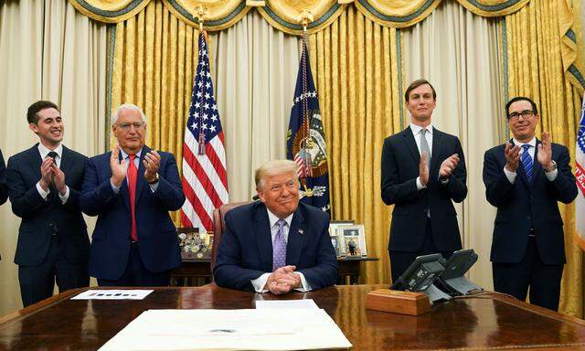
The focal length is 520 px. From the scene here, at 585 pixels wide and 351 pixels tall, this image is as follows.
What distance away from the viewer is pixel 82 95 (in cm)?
500

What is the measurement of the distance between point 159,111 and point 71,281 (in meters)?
2.22

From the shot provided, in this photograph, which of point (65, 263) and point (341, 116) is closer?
point (65, 263)

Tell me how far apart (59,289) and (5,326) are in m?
2.01

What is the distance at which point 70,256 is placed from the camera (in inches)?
131

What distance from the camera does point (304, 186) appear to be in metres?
4.89

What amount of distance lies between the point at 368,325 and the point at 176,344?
550 millimetres

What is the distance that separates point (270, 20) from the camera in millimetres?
5230

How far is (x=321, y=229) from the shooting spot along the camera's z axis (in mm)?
2479

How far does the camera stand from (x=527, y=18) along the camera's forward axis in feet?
16.4

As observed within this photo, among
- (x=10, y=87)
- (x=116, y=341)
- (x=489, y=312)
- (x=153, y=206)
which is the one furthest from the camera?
(x=10, y=87)

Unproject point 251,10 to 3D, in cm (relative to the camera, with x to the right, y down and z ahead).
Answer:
(-41, -168, 530)

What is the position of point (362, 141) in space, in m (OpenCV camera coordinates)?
(0.69, -0.34, 5.16)

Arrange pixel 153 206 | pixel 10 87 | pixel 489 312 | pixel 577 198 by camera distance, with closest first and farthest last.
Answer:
1. pixel 489 312
2. pixel 153 206
3. pixel 577 198
4. pixel 10 87

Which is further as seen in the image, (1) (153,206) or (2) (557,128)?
(2) (557,128)

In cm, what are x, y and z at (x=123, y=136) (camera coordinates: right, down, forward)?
(-101, -23, 311)

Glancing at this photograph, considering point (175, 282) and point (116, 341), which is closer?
point (116, 341)

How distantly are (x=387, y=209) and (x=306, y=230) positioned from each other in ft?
9.18

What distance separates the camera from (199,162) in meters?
4.89

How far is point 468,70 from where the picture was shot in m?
5.19

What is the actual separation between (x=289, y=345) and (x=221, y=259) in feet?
4.15

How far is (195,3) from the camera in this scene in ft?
16.8

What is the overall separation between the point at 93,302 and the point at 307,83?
3600 mm
